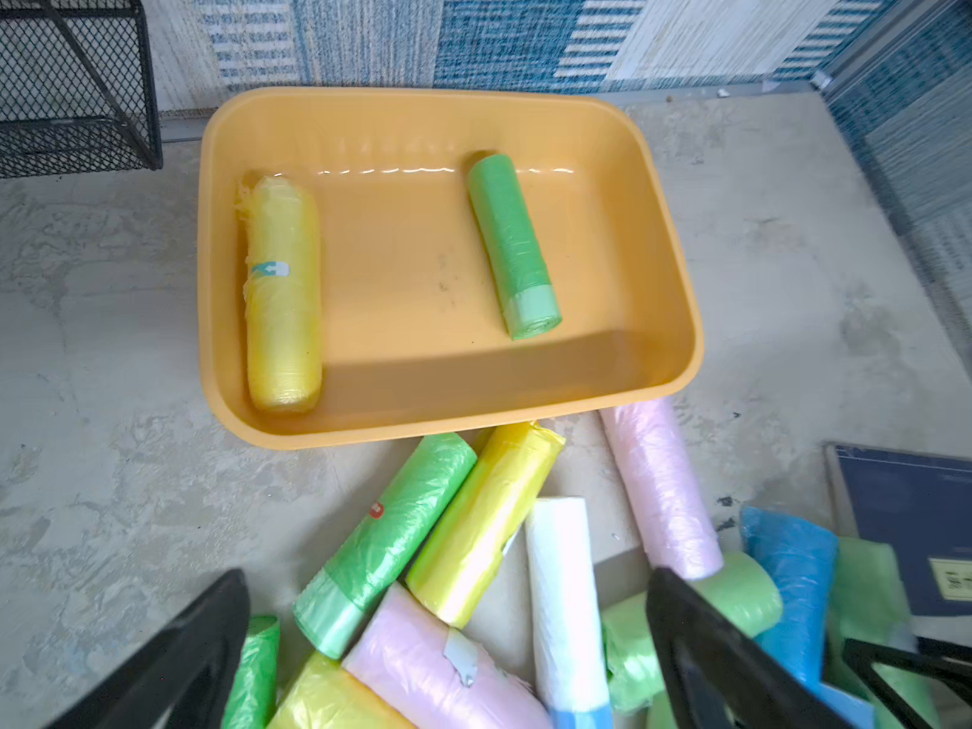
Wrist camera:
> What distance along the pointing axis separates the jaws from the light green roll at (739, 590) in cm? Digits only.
12.2
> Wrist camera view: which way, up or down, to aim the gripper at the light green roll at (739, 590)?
down
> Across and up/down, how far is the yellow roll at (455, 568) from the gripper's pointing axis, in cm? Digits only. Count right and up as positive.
0.3, -14.3
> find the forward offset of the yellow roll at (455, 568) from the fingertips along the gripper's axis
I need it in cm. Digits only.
11.1
